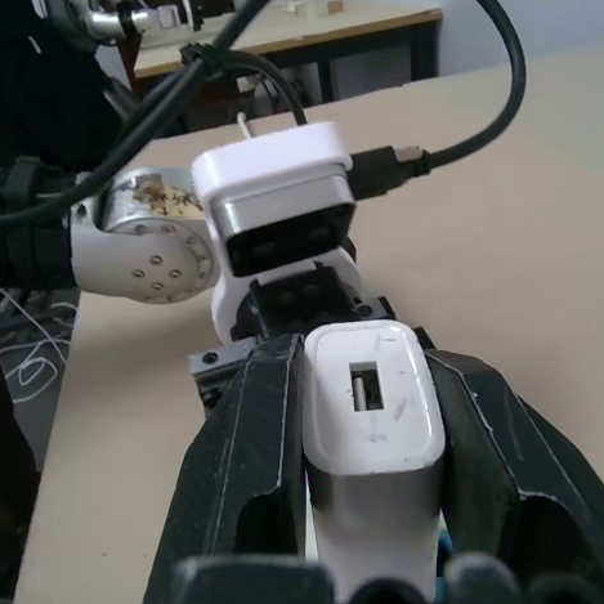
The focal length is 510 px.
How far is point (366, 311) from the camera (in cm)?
18.6
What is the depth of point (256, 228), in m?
0.144
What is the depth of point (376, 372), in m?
0.088
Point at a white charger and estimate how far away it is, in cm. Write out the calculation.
Location: (372, 421)
Edges: (310, 463), (441, 459)
Size in the image = √((441 - 310)² + (463 - 459)²) = 131 px
Real size ≈ 1.9 cm
Depth = focal length × real size / size in the image = 510 × 1.9 / 131 = 7.4 cm
